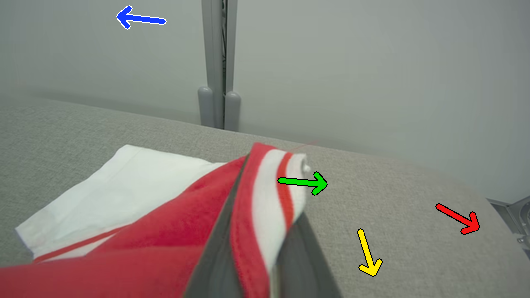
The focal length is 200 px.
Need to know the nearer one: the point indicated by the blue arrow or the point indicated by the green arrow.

point indicated by the green arrow

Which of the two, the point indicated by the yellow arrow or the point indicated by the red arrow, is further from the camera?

point indicated by the red arrow

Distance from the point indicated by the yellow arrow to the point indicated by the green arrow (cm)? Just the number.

10

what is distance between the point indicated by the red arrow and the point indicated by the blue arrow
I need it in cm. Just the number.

63

